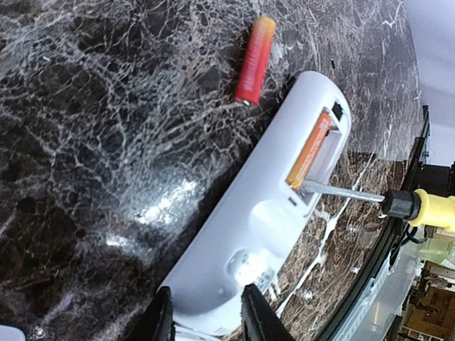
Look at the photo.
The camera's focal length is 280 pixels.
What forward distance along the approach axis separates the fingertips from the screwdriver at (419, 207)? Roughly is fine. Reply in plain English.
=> Along the tool axis, the screwdriver at (419, 207) sits beyond the tool tip by 2 cm.
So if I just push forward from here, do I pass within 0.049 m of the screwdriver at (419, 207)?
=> no
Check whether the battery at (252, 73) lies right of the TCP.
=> yes
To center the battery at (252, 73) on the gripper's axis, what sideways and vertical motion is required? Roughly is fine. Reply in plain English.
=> To center the battery at (252, 73) on the tool axis, the gripper moves 2 cm right and 7 cm up.
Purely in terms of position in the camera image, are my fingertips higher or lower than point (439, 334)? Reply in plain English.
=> The fingertips are higher in the camera image.
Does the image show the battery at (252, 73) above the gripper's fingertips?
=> Yes.
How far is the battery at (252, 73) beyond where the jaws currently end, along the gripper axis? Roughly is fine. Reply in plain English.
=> To be level with the battery at (252, 73), the gripper must still advance 6 cm.
